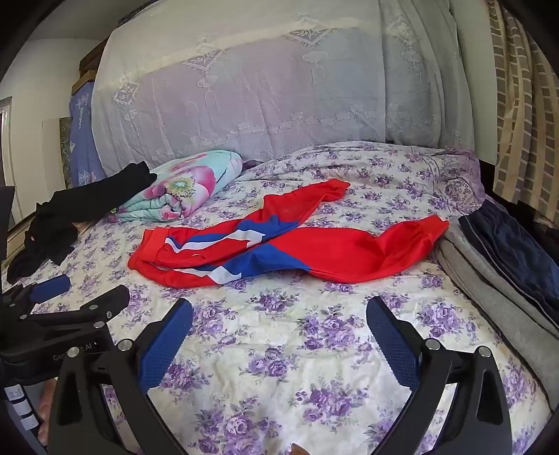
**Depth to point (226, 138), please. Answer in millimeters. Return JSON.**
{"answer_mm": 807}

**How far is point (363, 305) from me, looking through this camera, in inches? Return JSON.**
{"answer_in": 10.3}

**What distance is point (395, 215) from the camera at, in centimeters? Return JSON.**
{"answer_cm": 50.0}

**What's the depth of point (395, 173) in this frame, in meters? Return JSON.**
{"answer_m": 0.610}

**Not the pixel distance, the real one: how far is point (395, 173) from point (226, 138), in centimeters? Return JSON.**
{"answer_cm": 66.3}

